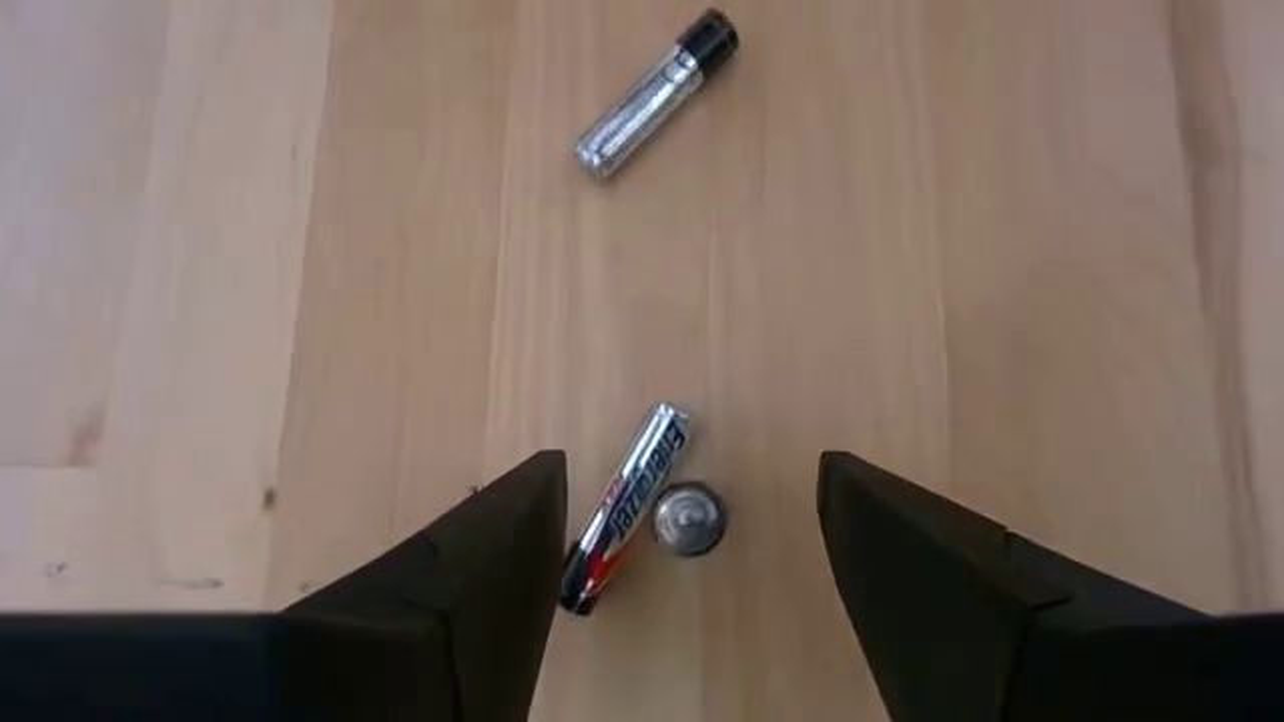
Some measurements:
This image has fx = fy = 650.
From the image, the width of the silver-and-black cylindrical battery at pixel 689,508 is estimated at 1.4 cm.
